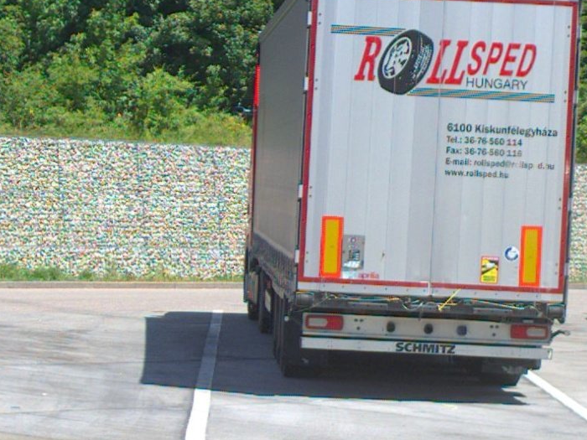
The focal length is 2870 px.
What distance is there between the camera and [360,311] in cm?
2864

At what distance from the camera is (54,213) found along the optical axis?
5256cm

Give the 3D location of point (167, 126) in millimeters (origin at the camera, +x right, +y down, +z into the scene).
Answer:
(-2547, -1875, 58029)

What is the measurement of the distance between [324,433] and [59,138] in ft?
99.9

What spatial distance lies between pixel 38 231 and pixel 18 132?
312 centimetres

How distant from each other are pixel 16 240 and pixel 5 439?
3064 centimetres

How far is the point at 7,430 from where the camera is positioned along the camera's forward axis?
22069 millimetres

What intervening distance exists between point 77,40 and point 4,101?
2.14 metres

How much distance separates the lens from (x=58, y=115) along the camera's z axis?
56026 millimetres

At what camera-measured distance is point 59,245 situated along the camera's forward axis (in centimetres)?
5242

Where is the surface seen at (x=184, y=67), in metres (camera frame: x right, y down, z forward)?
(-2.19, -3.04, 57.75)

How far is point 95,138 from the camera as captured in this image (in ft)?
175

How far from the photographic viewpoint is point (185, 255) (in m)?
54.6

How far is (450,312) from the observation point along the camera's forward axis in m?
30.2

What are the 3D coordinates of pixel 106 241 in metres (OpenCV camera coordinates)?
(-3.46, 0.40, 53.38)

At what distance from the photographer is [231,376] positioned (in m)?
28.8

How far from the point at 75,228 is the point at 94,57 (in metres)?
5.07
